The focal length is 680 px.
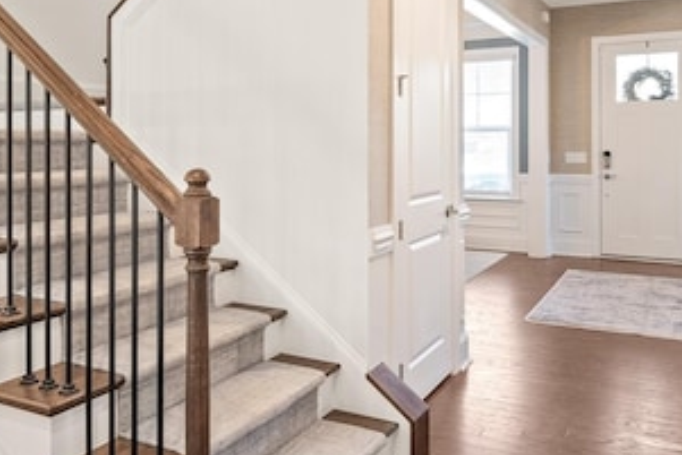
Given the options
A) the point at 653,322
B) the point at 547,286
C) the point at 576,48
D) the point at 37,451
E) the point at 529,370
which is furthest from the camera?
the point at 576,48

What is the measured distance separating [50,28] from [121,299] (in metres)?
2.62

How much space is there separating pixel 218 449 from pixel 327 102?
4.55ft

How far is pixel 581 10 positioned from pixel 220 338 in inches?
246

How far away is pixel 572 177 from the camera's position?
7649 millimetres

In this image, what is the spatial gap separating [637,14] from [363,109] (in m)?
5.58

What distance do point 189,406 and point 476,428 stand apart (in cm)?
173

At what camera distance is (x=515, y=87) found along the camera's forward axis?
25.6 ft

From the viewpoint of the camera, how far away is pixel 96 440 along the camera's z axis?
212cm

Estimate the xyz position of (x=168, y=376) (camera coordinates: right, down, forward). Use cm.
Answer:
(-58, 49, 235)

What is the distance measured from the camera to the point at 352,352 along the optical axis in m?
2.90

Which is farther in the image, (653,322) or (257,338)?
(653,322)

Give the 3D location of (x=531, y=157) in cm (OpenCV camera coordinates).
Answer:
(209, -80, 753)

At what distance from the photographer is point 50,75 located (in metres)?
1.91

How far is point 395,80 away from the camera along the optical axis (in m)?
2.93

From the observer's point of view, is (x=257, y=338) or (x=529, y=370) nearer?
(x=257, y=338)

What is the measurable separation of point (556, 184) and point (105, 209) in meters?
5.78

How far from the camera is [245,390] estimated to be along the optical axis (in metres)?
2.59

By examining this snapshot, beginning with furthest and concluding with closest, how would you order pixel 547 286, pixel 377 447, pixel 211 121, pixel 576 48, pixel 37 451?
pixel 576 48 > pixel 547 286 > pixel 211 121 > pixel 377 447 > pixel 37 451

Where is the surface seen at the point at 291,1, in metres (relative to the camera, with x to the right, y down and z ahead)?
(-0.22, -0.98, 2.84)

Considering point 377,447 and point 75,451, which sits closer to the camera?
point 75,451

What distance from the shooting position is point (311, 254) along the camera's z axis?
2957mm

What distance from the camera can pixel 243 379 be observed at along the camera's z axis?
8.87ft
